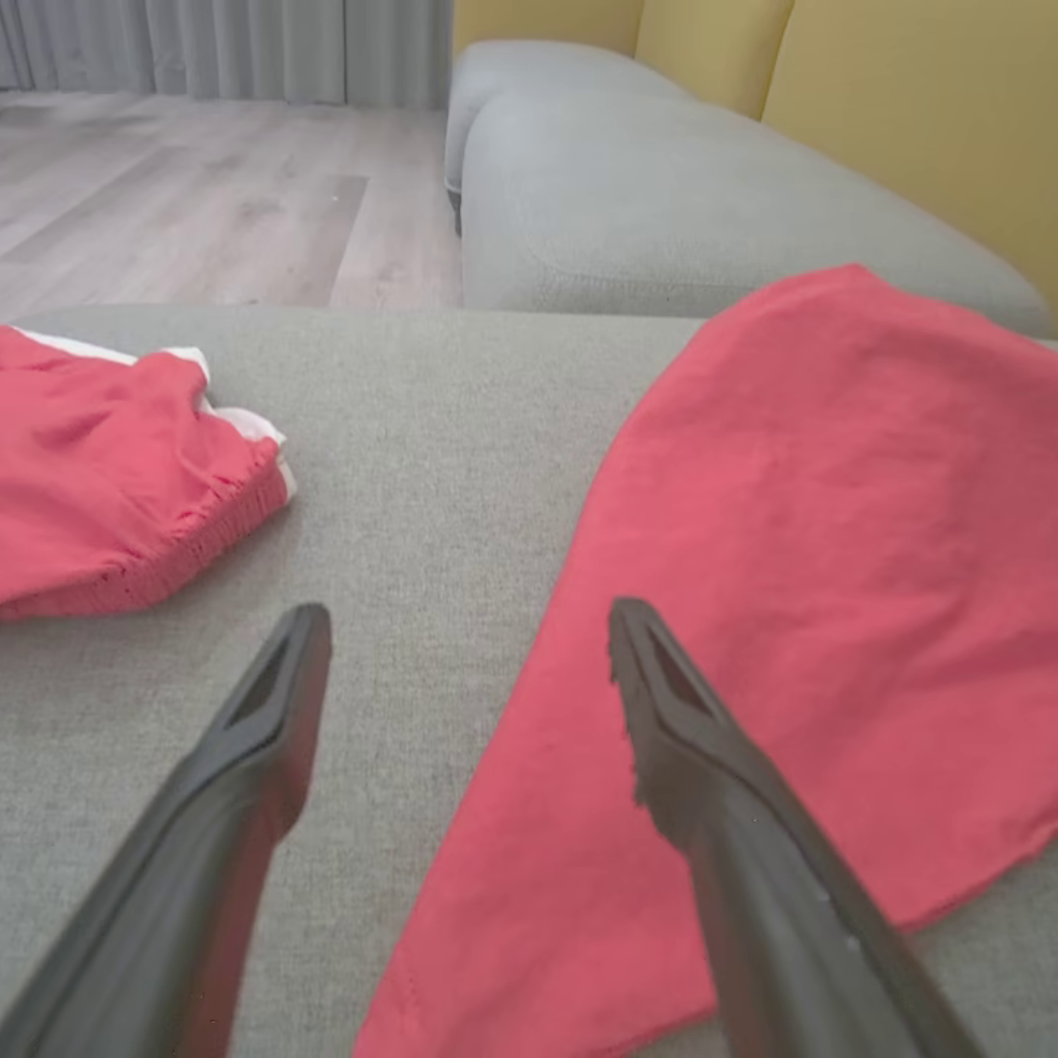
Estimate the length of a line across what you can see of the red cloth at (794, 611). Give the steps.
Real size ≈ 20.3 cm
Opposite edges: (681, 353), (929, 920)
Size in the image = √((929 − 681)² + (920 − 353)²) = 619 px
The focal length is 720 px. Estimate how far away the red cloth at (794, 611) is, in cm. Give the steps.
Depth = focal length × real size ÷ size in the image = 720 × 20.3 ÷ 619 = 23.6 cm
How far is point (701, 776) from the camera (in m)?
0.077
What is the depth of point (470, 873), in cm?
17.3
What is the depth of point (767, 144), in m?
1.086
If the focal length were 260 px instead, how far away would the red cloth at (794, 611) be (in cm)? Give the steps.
Depth = focal length × real size ÷ size in the image = 260 × 20.3 ÷ 619 = 8.5 cm
